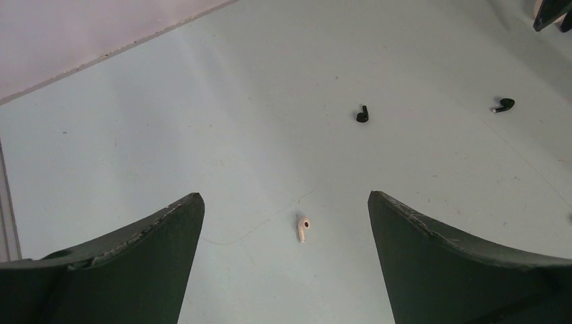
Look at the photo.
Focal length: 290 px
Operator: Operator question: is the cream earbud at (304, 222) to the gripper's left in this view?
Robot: no
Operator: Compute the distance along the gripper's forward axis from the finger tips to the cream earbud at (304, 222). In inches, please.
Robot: 4.0 in.
